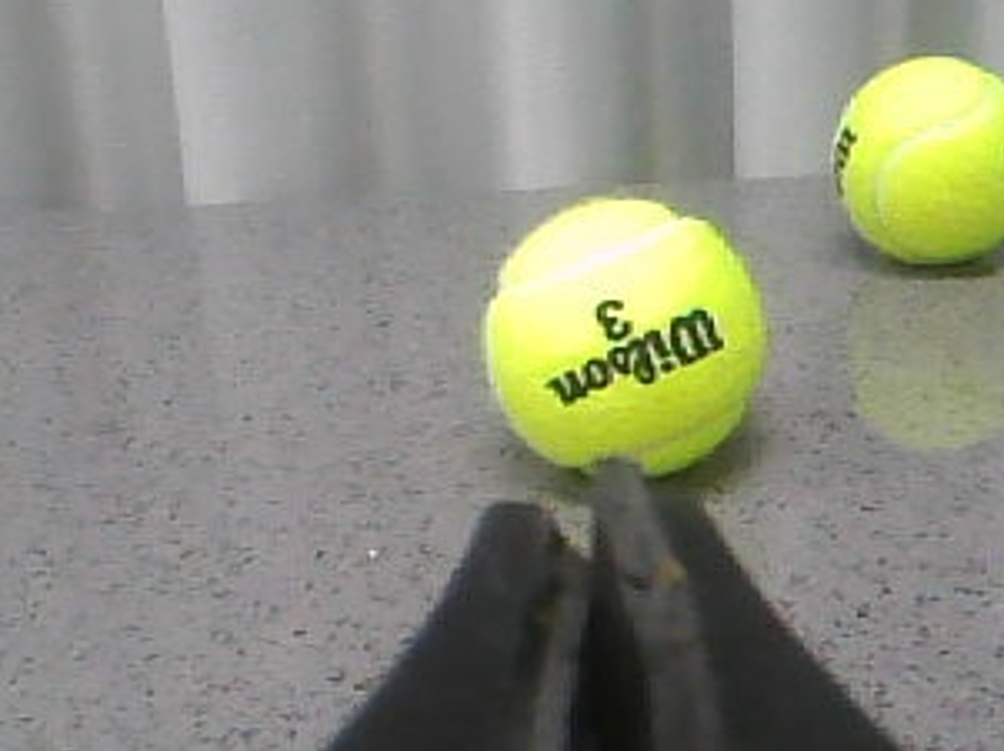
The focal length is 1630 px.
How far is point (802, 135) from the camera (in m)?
0.661
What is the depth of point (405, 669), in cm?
8.9
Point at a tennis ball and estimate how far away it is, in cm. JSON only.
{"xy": [625, 335], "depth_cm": 37.0}
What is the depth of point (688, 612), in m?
0.094
